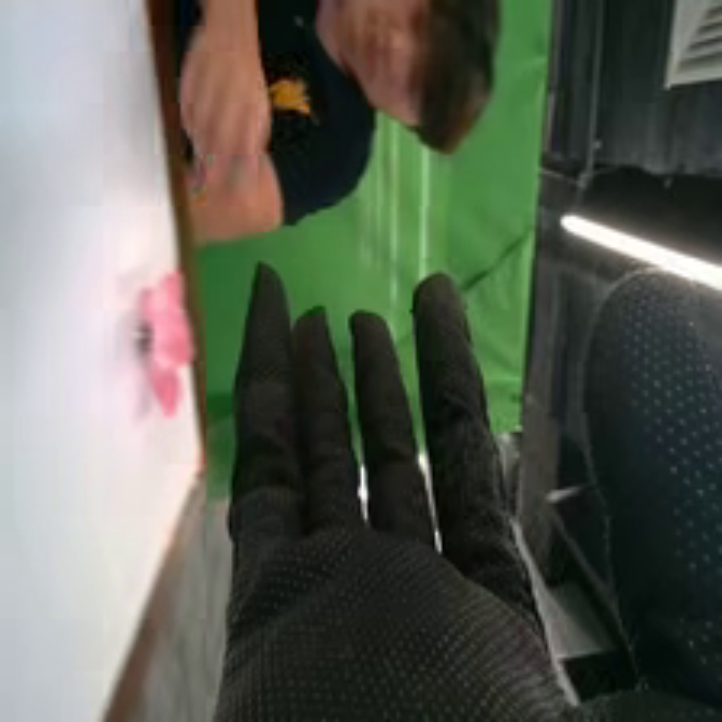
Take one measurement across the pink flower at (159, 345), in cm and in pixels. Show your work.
True size ≈ 4.2 cm
Opposite edges: (142, 347), (191, 342)
Size in the image = √((191 - 142)² + (347 - 342)²) = 49 px
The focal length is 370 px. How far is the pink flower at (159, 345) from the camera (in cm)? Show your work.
Distance = focal length · true size / size in the image = 370 · 4.2 / 49 = 31.7 cm
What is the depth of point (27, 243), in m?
0.209
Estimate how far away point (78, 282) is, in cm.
25.1
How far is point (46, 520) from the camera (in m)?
0.217
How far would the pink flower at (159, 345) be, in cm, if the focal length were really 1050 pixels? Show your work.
Distance = focal length · true size / size in the image = 1050 · 4.2 / 49 = 90.0 cm
